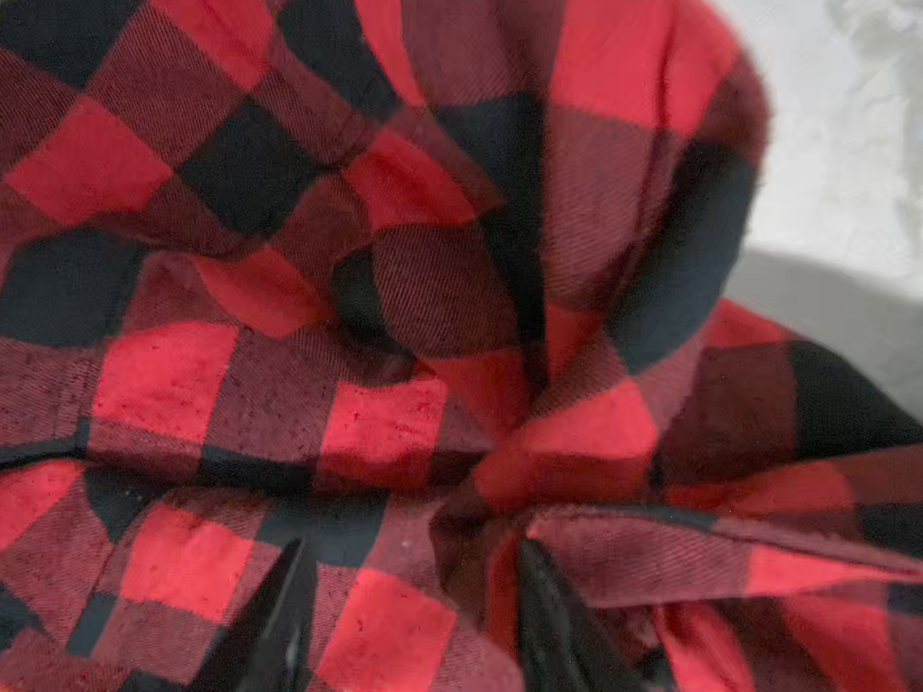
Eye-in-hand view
The distance from the fingertips to the cloth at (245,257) is 4.2 inches.
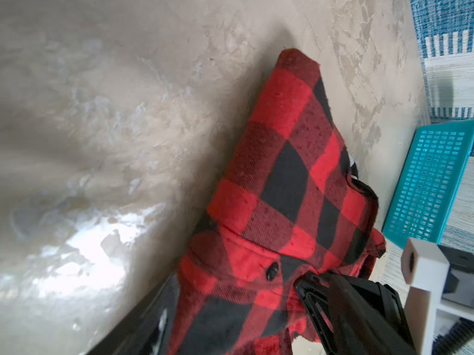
The distance from the fingertips to the red-and-black buffalo-check flannel shirt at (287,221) is 2.6 inches.
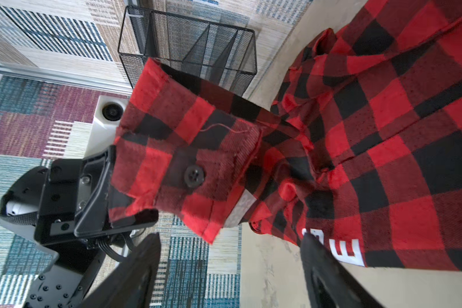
The distance from the fingertips to the cloth at (374,165) is 7.9 inches.
